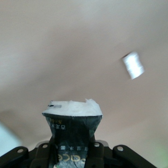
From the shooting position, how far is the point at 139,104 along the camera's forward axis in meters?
0.398

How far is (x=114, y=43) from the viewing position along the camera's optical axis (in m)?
0.322

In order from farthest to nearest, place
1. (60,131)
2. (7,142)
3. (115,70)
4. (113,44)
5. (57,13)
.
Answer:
(7,142) > (115,70) > (113,44) > (57,13) > (60,131)

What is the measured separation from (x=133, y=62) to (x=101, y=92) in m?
0.116

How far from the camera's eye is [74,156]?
11.4 cm

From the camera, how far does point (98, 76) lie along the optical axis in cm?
35.8

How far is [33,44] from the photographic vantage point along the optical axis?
32.0 cm

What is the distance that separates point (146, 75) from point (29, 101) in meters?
0.330

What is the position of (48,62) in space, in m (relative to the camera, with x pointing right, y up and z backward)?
(-0.089, 0.053, -0.340)

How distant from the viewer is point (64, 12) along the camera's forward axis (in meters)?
0.291

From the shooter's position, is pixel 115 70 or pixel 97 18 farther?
pixel 115 70

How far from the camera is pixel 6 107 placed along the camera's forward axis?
39.8cm

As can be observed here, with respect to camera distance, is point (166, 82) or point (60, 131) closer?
point (60, 131)

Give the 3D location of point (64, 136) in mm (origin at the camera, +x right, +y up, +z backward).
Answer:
(-16, -43, -111)

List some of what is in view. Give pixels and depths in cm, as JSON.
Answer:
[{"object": "packet", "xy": [72, 130], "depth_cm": 11.0}]

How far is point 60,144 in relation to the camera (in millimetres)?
114

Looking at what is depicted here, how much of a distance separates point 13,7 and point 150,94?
0.401 m

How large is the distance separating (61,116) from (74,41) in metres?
0.246
